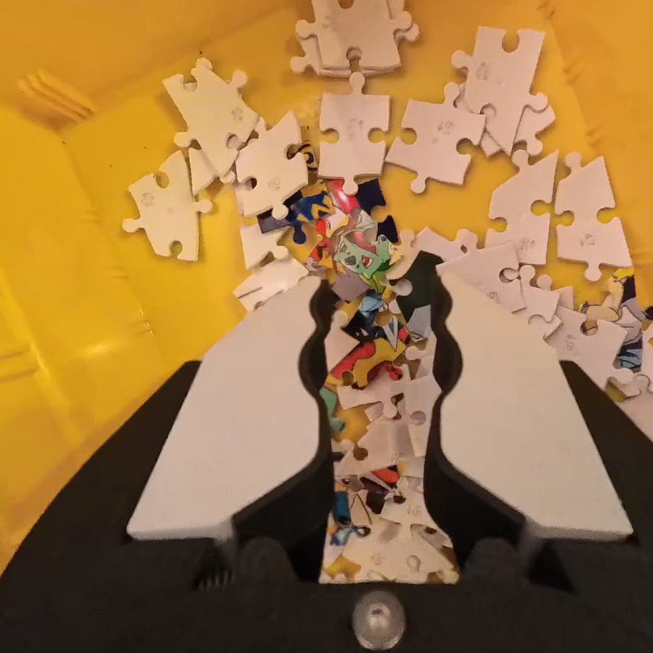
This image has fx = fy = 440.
The point at (418,265) lies at roughly 15.5 centimeters from the camera.
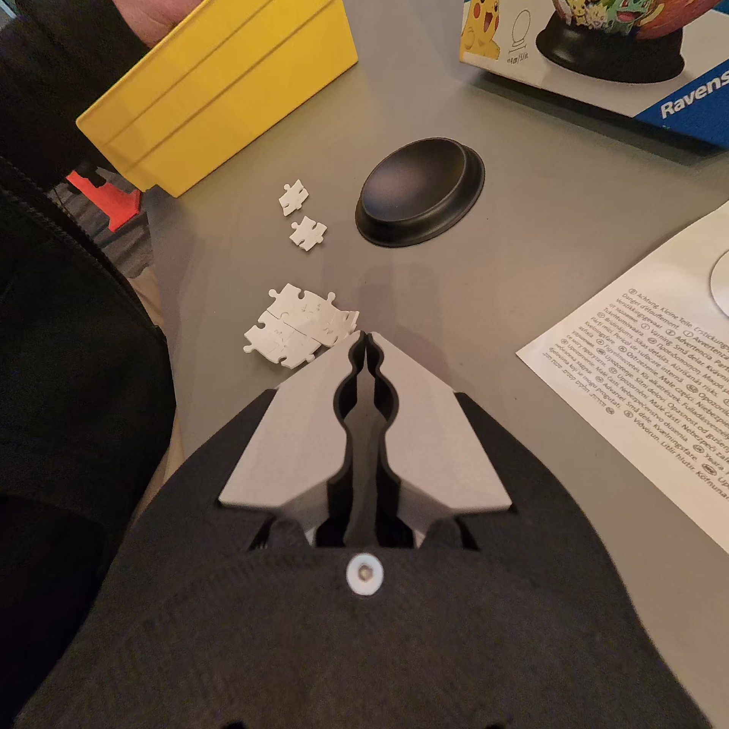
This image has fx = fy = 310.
The point at (43,600) lies at roughly 16.2 centimeters from the camera.
